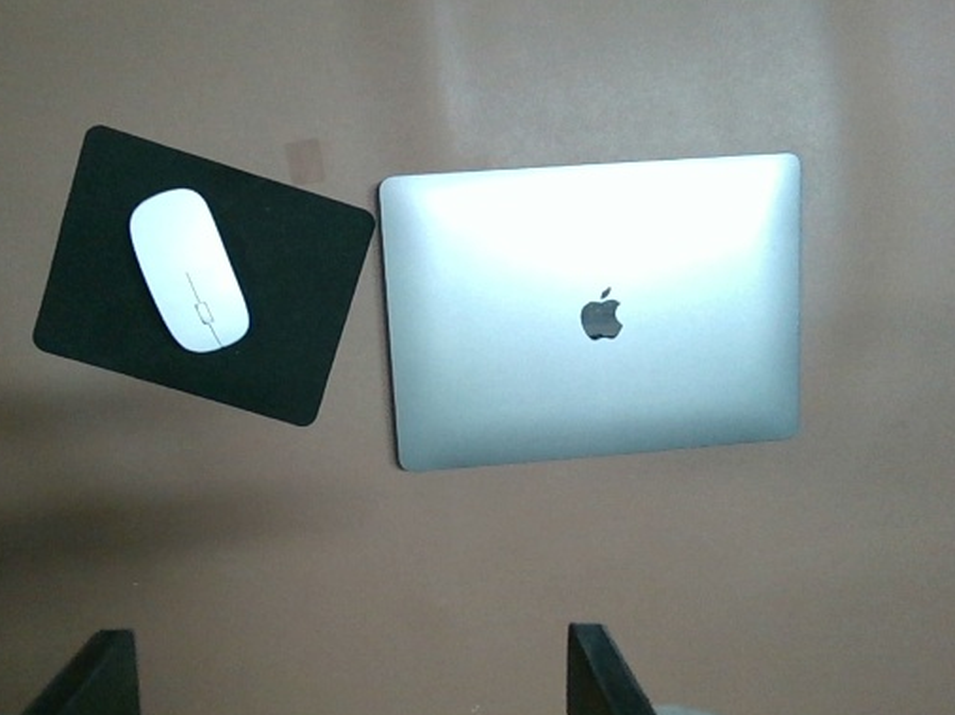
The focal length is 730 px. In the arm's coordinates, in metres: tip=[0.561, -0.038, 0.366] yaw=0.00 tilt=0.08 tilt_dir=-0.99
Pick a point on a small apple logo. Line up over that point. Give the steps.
Small apple logo: at (599, 321)
Going straight down, the gripper lands at: (364, 372)
Gap right in the picture ≈ 0.170 m
Gap up in the picture ≈ 0.033 m
Picture right, in the arm's axes = (cos(yaw), sin(yaw)) = (cos(0.00), sin(0.00)) = (1.000, 0.000)
Picture up, in the arm's axes = (-sin(yaw), cos(yaw)) = (0.000, 1.000)
Move = gap right × picture right + gap up × picture up = 0.170 × (1.000, 0.000) + 0.033 × (0.000, 1.000) = (0.170, 0.033) m
Target = tip + move = (0.561, -0.038) + (0.170, 0.033) = (0.731, -0.005) m
Length of the move = √(0.170² + 0.033²) = 0.173 m
Lined up before moving (within 0.02 m)? 0.173 ≥ 0.02, so no
